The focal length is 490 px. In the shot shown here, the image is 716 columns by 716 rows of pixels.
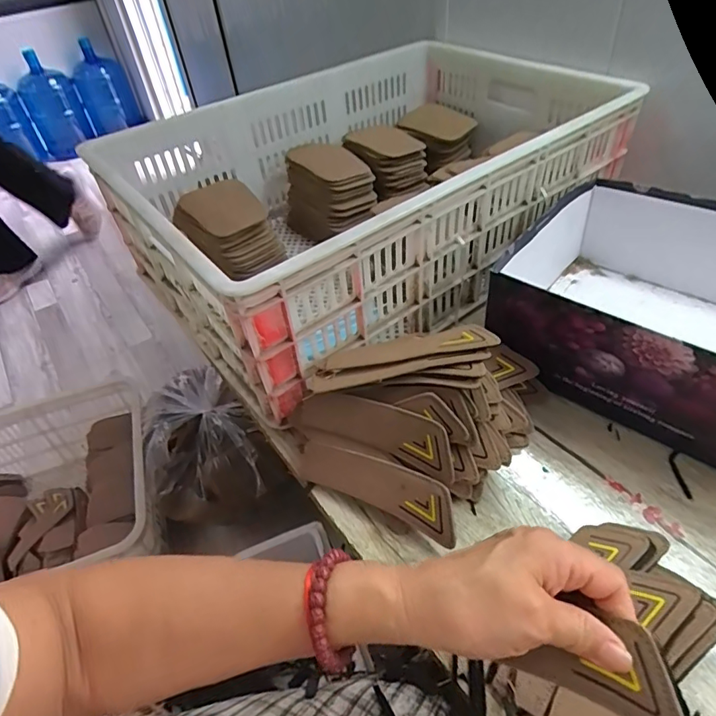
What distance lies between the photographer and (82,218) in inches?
89.21

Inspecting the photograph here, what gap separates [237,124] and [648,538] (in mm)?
753

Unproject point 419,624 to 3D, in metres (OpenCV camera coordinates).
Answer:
(0.029, 0.127, 0.233)

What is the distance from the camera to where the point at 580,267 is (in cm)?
67.7

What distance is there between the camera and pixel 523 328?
48.4 cm

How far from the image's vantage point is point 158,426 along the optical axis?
3.076ft

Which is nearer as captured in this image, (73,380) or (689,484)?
(689,484)

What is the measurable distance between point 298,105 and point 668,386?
0.664m

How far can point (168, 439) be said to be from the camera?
90.0cm

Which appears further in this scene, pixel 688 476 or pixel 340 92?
pixel 340 92

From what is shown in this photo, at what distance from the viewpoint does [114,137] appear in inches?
26.07

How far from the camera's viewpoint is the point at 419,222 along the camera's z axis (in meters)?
0.477

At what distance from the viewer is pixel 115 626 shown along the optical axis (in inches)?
10.05

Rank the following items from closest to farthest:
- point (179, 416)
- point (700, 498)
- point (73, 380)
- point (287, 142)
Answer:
point (700, 498), point (287, 142), point (179, 416), point (73, 380)

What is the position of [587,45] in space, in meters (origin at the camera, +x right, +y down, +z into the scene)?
(0.491, -0.668, 1.049)

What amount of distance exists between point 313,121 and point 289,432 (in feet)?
1.828

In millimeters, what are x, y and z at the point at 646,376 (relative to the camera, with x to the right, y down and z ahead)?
(253, 16, 426)

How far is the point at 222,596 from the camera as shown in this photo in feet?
0.855

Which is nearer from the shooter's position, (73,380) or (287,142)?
(287,142)

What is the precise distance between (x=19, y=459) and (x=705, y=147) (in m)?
1.511

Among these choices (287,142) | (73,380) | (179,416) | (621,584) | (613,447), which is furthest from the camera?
(73,380)

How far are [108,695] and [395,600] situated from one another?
0.527 feet

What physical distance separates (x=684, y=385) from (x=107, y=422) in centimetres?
119.3
